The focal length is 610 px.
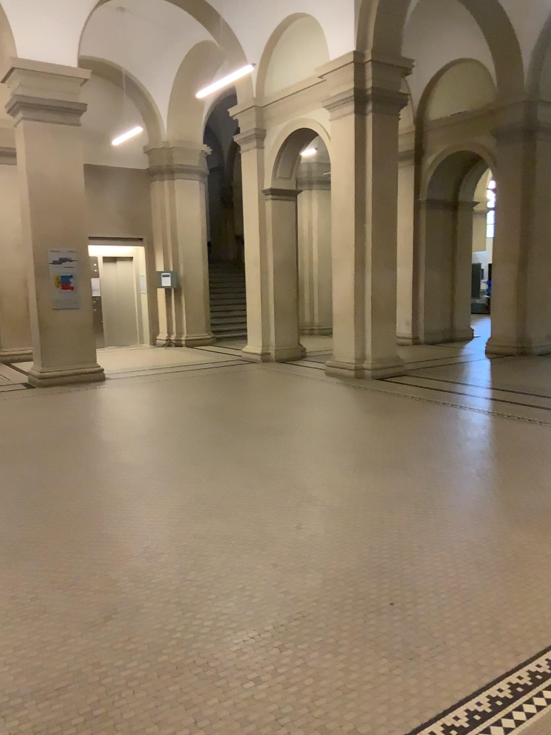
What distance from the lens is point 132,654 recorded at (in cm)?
253

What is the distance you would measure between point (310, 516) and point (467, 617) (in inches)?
53.7

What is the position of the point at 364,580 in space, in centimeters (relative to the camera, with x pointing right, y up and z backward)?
(46, -112, -311)

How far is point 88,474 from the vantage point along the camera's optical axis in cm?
485

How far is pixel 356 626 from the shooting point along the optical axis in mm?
2701

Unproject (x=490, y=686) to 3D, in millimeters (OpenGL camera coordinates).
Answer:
(809, -1221, -2277)

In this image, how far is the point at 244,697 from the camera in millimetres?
2260

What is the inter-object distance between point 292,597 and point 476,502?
5.65 ft

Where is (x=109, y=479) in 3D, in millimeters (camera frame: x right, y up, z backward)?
(-1277, -928, -4707)

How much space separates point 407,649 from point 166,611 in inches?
43.5

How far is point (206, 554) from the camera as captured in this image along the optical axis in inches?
135

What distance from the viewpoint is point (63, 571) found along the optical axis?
326 centimetres

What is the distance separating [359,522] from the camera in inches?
151

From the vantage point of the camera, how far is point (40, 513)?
4062 mm

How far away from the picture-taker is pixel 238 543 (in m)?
3.58
